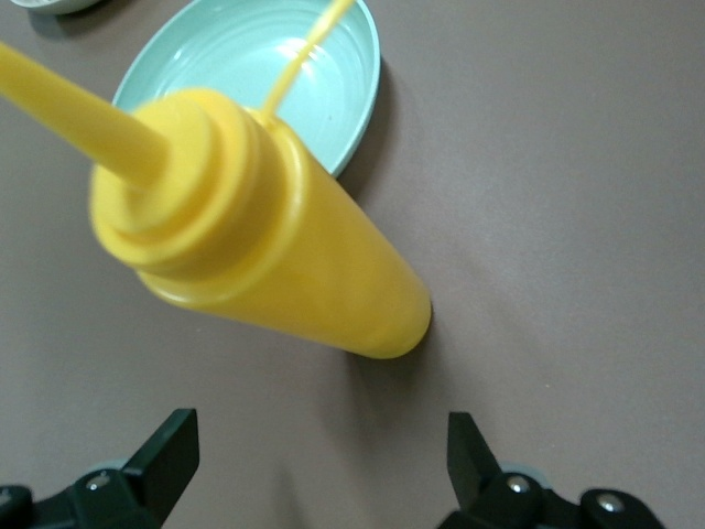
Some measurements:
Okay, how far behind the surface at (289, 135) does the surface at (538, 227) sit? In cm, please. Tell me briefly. 11.4 centimetres, approximately.
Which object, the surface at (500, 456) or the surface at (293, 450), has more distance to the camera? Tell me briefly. Farther: the surface at (293, 450)
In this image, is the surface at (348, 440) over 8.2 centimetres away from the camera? Yes.
